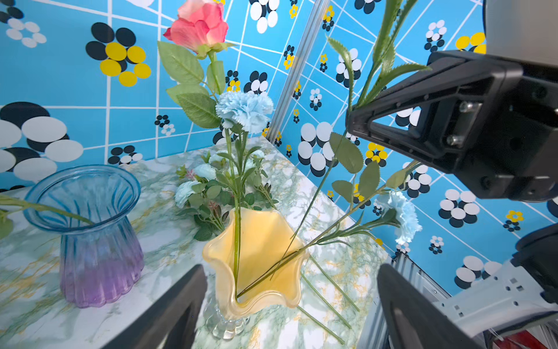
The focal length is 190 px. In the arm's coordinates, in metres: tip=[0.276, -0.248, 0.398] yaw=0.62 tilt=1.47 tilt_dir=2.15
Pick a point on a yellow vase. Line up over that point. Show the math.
Yellow vase: at (217, 263)
Spot straight below the gripper: below the image
Gap right in the image ≈ -0.029 m
Gap up in the image ≈ 0.091 m
Image right, in the arm's axes = (cos(yaw), sin(yaw)) = (cos(0.62), sin(0.62)) = (0.814, 0.581)
Image up, in the arm's axes = (-sin(yaw), cos(yaw)) = (-0.581, 0.814)
Move = gap right × image right + gap up × image up = -0.029 × (0.814, 0.581) + 0.091 × (-0.581, 0.814) = (-0.076, 0.057) m
Goal = tip + move = (0.276, -0.248) + (-0.076, 0.057) = (0.200, -0.191) m
Distance to move = √((-0.076)² + 0.057²) = 0.095 m
Already lined up (within 0.02 m)? 0.095 ≥ 0.02, so no
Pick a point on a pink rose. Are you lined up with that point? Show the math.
Pink rose: at (199, 26)
Spot straight below the gripper: below the image
Gap right in the image ≈ -0.144 m
Gap up in the image ≈ 0.251 m
Image right, in the arm's axes = (cos(yaw), sin(yaw)) = (cos(0.62), sin(0.62)) = (0.814, 0.581)
Image up, in the arm's axes = (-sin(yaw), cos(yaw)) = (-0.581, 0.814)
Move = gap right × image right + gap up × image up = -0.144 × (0.814, 0.581) + 0.251 × (-0.581, 0.814) = (-0.263, 0.121) m
Goal = tip + move = (0.276, -0.248) + (-0.263, 0.121) = (0.013, -0.127) m
Distance to move = √((-0.263)² + 0.121²) = 0.289 m
Lined up (within 0.02 m)? 0.289 ≥ 0.02, so no
